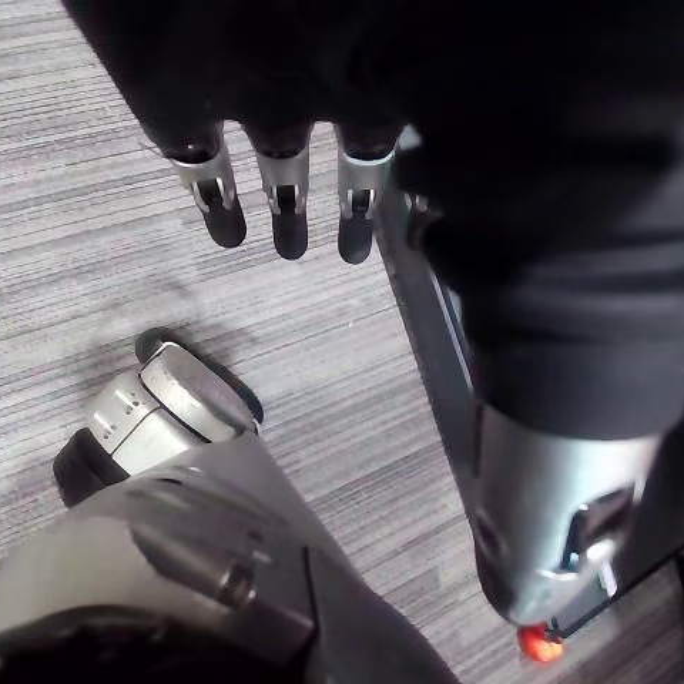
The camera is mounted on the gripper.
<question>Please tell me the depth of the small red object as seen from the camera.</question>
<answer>634 millimeters.</answer>
